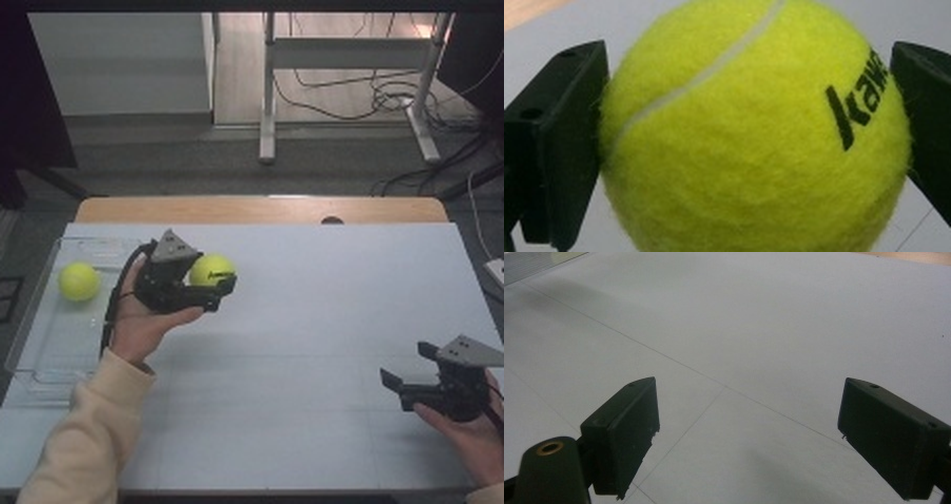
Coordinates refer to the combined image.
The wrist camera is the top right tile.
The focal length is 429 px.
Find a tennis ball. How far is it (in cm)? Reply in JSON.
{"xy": [755, 142], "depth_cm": 7.7}
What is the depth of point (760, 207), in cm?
7.9
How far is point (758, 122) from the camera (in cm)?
7.7
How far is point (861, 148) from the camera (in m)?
0.082
